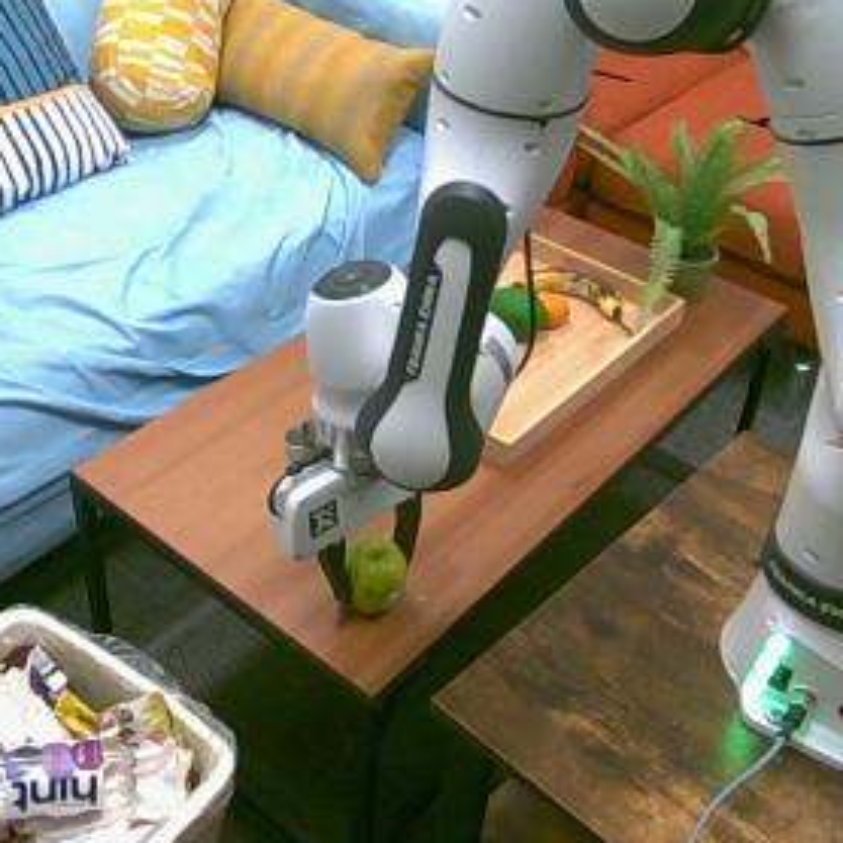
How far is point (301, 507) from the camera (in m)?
1.054
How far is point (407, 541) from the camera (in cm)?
117.5
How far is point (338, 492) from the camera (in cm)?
107.9
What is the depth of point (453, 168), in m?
0.852
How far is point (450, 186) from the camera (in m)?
0.849
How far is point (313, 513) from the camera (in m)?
1.070
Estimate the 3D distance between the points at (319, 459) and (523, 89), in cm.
39.2
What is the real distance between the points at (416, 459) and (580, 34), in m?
0.331
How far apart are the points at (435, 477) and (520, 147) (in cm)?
26.0
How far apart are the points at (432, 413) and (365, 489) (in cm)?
21.5
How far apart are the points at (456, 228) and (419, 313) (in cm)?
7.1
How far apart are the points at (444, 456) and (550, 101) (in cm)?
27.3
